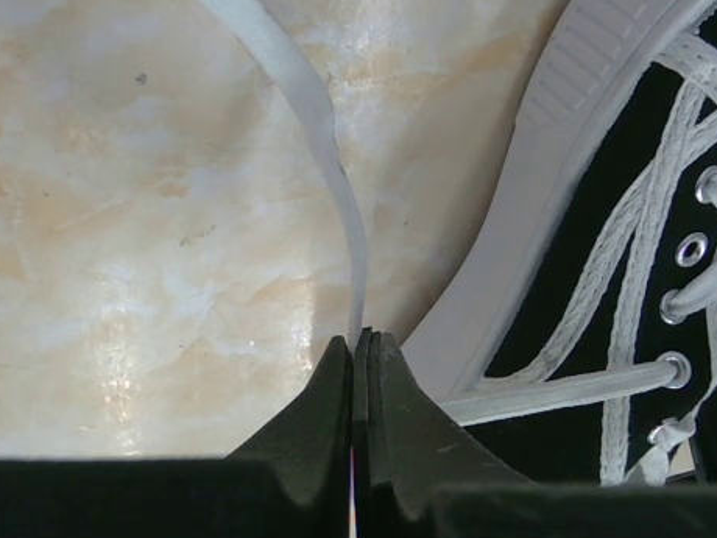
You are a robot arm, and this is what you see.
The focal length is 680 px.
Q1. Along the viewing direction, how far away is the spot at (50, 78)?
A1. The depth of the spot at (50, 78) is 13.9 centimeters.

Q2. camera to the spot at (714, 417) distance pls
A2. Relative to the camera, the spot at (714, 417) sits at a depth of 23.3 centimeters.

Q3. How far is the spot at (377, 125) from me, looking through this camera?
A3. From where the picture was taken, the spot at (377, 125) is about 17.2 centimeters away.

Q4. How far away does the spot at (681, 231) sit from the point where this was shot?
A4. Relative to the camera, the spot at (681, 231) sits at a depth of 15.2 centimeters.

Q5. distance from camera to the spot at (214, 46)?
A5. The distance from the camera to the spot at (214, 46) comes out to 14.5 centimeters.

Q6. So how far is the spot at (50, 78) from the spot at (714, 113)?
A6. The real-world distance between the spot at (50, 78) and the spot at (714, 113) is approximately 14.0 centimeters.

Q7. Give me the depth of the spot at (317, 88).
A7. The spot at (317, 88) sits 16.0 centimeters from the camera.

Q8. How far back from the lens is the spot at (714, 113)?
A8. From where the picture was taken, the spot at (714, 113) is about 14.2 centimeters away.

